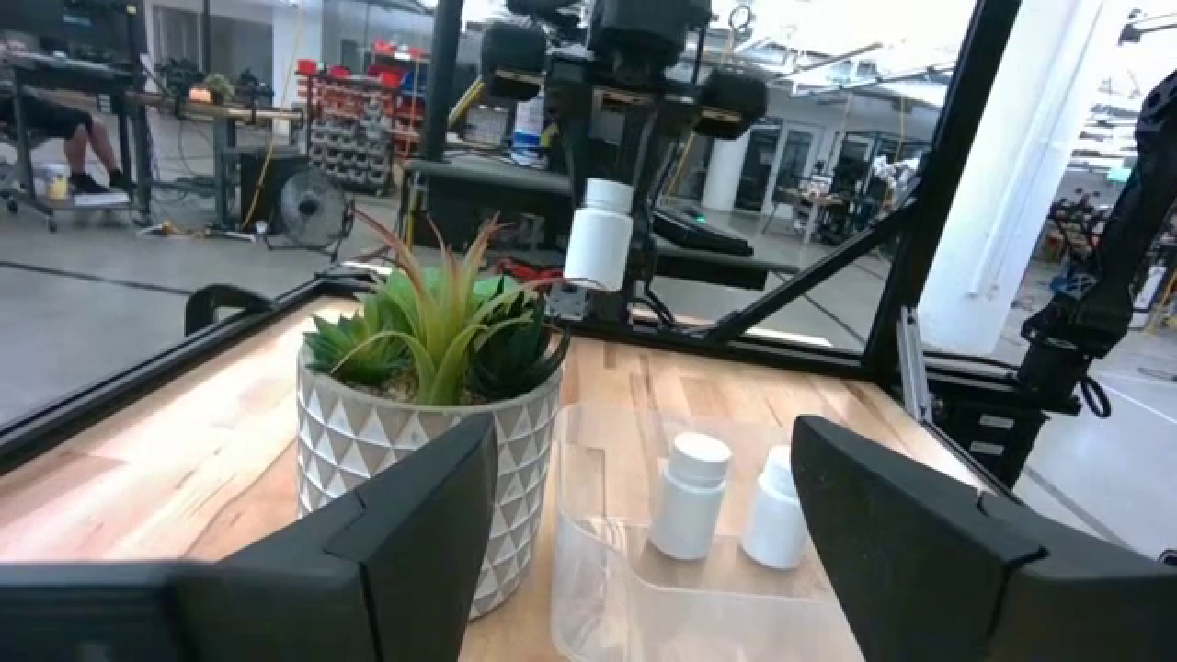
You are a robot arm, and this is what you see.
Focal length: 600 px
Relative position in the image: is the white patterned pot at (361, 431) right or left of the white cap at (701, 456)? left
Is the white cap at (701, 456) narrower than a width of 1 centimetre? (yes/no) no
